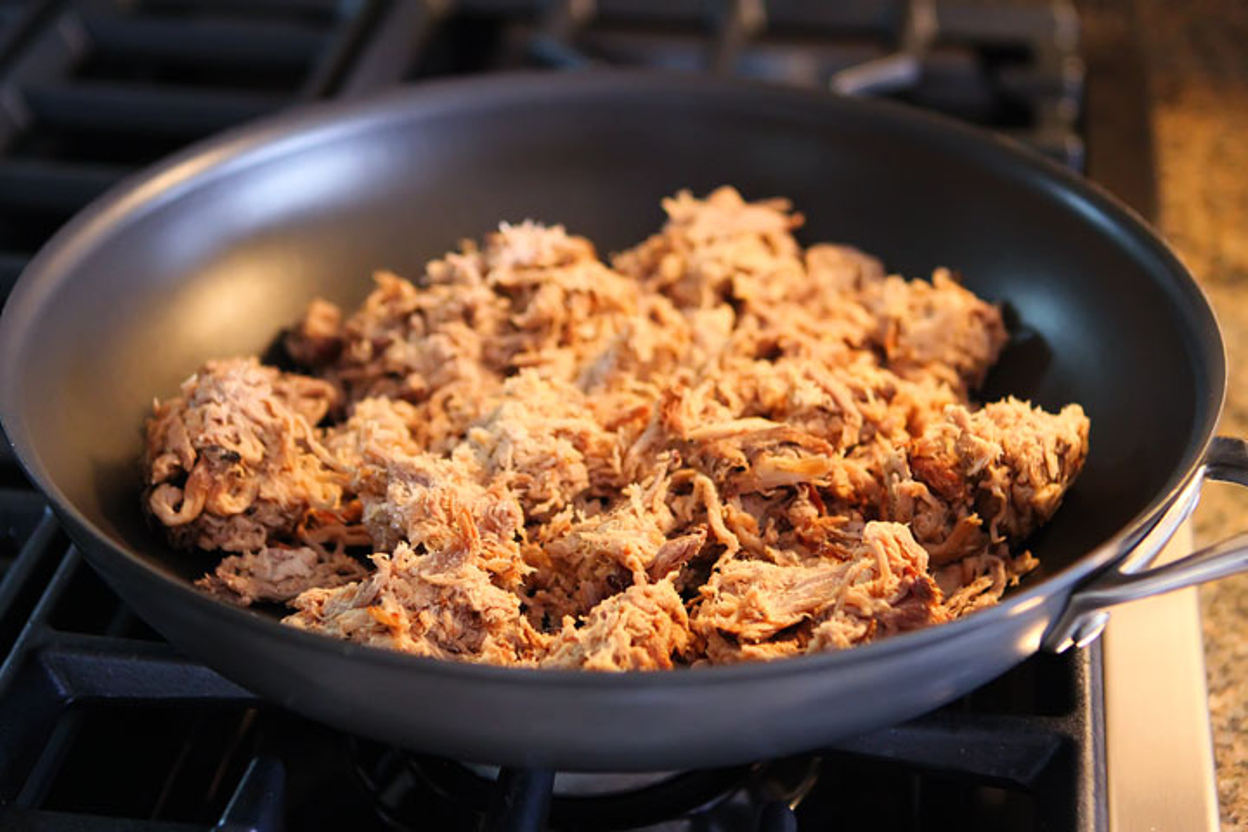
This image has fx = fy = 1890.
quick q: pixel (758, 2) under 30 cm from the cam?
No
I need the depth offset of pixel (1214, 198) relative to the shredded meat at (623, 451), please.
Roughly 16.5 cm
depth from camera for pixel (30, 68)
Roughly 62.9 cm
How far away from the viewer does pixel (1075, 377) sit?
Roughly 48.7 cm
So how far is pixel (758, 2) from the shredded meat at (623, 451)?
Roughly 25.7 cm
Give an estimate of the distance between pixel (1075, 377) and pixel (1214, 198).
Roughly 17.7 cm
